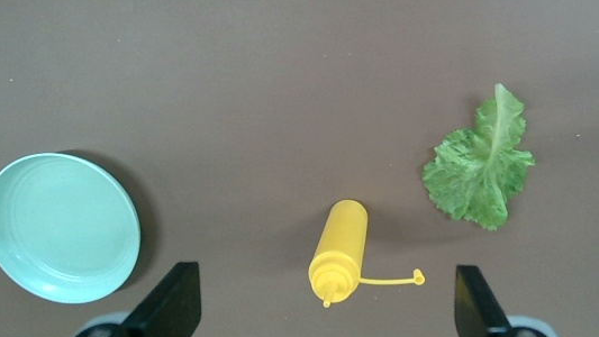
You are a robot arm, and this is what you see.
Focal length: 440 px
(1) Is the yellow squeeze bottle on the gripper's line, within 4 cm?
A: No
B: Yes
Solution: A: No
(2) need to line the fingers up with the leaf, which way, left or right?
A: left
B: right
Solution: B: right
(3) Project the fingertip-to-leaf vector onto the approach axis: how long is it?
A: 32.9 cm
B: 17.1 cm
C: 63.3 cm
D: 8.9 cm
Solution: A: 32.9 cm
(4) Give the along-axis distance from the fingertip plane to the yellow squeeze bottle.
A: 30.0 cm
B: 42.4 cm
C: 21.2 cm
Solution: C: 21.2 cm
